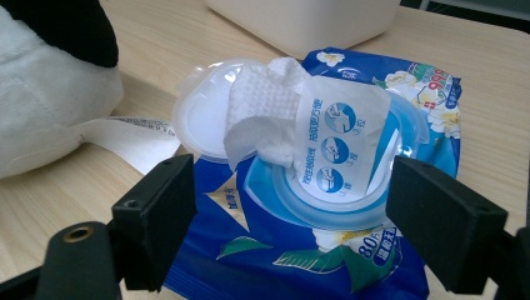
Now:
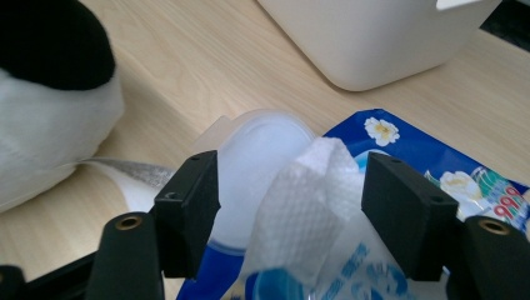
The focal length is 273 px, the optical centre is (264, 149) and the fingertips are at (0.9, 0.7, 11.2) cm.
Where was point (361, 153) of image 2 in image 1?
[317, 74]
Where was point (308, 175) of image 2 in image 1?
[268, 71]
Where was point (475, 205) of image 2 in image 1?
[415, 89]
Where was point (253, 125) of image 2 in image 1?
[224, 69]
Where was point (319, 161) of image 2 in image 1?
[277, 68]
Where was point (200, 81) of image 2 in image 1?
[179, 74]
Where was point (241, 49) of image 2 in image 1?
[212, 48]
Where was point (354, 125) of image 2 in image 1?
[310, 61]
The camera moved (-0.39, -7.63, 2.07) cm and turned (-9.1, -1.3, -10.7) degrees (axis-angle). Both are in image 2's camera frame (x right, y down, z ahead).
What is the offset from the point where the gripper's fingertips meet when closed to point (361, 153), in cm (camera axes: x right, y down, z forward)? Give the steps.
Match in image 1: (317, 74)
Lens distortion: small
With the camera's turn undone = (317, 74) rotated by (9.1, 1.3, 10.7) degrees = (345, 37)
Shift in y = 37 - 153 = -116 px
Pixels from centre = 37 - 149 = -112 px
Depth = (focal length * move down - pixels from centre * move ahead) / shift = (273 * (-7.63) - (-112) * 2.07) / (-116) = (-2082.99 - (-231.84)) / (-116) = -1851.15 / (-116) = 16.0 cm
Right of the camera = (x - centre x) * depth / focal length = (361 - 264) * 16.0 / 273 = 5.7 cm
Down from the camera = (y - centre y) * depth / focal length = (153 - 149) * 16.0 / 273 = 0.2 cm
From the fingertips = (right, down, depth) - fingertips = (5.7, 0.2, 16.0) - (0.9, 0.7, 11.2) = (4.8, -0.5, 4.8) cm
Between the fingers? no
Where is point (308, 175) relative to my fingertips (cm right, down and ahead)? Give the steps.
Match in image 1: (268, 71)
Lens distortion: small
With the camera's turn undone = (268, 71) rotated by (9.1, 1.3, 10.7) degrees = (294, 24)
Shift in y = 24 - 175 = -151 px
Pixels from centre = 24 - 149 = -125 px
Depth = (focal length * move down - pixels from centre * move ahead) / shift = (273 * (-7.63) - (-125) * 2.07) / (-151) = (-2082.99 - (-258.75)) / (-151) = -1824.24 / (-151) = 12.1 cm
Right of the camera = (x - centre x) * depth / focal length = (308 - 264) * 12.1 / 273 = 2.0 cm
Down from the camera = (y - centre y) * depth / focal length = (175 - 149) * 12.1 / 273 = 1.2 cm
From the fingertips = (right, down, depth) - fingertips = (2.0, 1.2, 12.1) - (0.9, 0.7, 11.2) = (1.1, 0.5, 0.9) cm
Between the fingers? maybe
